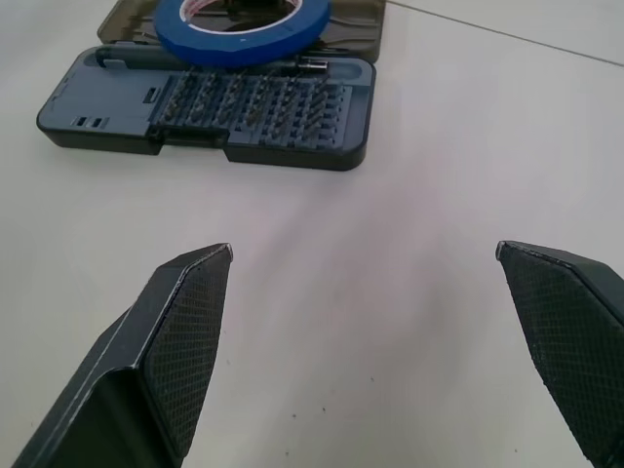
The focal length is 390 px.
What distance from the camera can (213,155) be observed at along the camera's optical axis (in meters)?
0.224

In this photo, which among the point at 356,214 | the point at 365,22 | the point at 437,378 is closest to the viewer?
the point at 437,378

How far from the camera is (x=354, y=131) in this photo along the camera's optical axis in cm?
20.8

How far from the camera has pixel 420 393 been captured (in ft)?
0.460

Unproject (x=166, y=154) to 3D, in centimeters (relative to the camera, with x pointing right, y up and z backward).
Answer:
(-8.3, 4.7, -22.7)

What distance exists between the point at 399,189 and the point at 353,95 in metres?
0.064

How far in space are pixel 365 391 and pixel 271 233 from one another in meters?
0.085

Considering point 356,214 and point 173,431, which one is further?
point 356,214

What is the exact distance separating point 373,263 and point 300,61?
135mm

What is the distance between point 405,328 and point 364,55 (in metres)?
0.181

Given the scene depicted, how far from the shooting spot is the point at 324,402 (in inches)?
5.75

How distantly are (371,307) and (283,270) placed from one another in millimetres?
44

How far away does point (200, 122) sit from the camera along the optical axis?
0.709 ft

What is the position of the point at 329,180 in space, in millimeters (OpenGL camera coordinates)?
(12, 28, -207)

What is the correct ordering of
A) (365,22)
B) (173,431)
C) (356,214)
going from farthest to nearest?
(365,22) > (356,214) > (173,431)

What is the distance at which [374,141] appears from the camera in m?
0.219

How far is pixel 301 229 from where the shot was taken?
0.628ft

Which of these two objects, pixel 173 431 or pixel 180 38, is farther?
pixel 180 38

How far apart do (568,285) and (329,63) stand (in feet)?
0.654

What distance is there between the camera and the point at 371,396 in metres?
0.145

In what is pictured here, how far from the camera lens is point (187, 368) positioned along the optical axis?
71 millimetres

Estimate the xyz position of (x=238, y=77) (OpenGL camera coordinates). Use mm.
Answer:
(-41, 94, -231)

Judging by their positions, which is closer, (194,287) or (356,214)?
(194,287)
